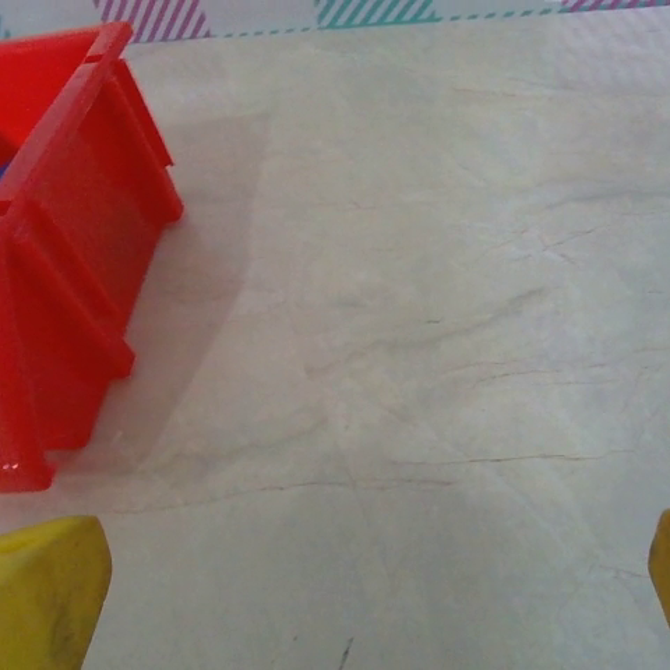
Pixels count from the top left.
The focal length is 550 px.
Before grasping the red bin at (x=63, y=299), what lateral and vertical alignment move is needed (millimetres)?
left: 94 mm, then up: 10 mm
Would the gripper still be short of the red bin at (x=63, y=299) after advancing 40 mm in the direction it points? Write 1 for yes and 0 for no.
1
